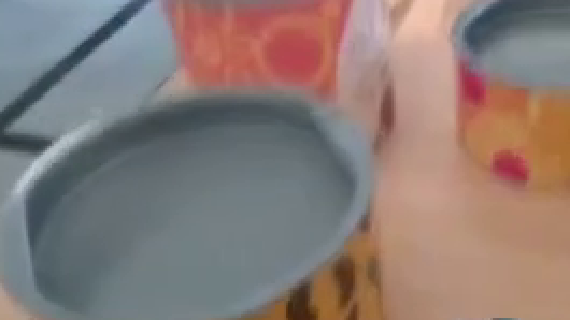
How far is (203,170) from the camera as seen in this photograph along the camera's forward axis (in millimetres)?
139

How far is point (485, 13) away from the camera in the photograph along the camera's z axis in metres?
0.207

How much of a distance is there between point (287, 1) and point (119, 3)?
7.849 feet

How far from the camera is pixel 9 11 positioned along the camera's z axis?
8.406 feet

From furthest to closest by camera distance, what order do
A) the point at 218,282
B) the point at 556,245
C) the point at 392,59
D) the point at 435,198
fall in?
the point at 392,59, the point at 435,198, the point at 556,245, the point at 218,282

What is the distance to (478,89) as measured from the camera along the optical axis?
188 millimetres

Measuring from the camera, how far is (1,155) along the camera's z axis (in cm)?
185.3

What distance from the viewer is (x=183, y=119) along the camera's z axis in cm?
14.6

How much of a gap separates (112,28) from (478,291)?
2.263 m

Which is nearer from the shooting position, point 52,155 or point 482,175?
point 52,155

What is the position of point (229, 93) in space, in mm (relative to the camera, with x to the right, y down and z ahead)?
(-10, -13, 147)

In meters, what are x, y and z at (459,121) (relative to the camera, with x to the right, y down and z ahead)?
(0.053, -0.012, 0.208)

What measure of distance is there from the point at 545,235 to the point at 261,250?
0.285ft

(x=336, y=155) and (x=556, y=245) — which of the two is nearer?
(x=336, y=155)

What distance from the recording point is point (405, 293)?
0.555 ft

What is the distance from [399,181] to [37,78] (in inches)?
82.12

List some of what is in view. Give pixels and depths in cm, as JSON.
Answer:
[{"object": "yellow bean can", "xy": [203, 275], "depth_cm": 12.4}]

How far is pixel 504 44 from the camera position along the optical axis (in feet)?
0.661
